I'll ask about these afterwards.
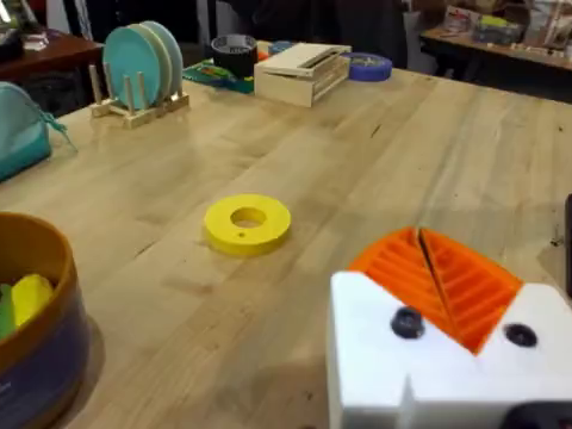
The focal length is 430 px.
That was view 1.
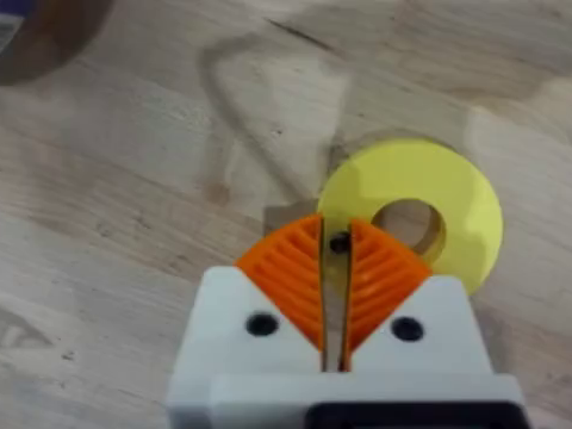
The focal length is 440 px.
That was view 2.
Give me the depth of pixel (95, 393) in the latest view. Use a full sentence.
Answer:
The camera's distance to pixel (95, 393) in the latest view comes out to 10.5 inches.
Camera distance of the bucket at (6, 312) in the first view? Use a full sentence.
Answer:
Along the camera's viewing axis, the bucket at (6, 312) in the first view is 10.9 inches out.
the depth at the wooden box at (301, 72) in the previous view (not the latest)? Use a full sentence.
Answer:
The camera's distance to the wooden box at (301, 72) in the previous view (not the latest) comes out to 28.4 inches.
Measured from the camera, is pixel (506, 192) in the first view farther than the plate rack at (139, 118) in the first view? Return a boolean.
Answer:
false
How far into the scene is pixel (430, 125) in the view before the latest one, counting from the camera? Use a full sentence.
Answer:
From the lens, pixel (430, 125) in the view before the latest one is about 27.2 inches away.
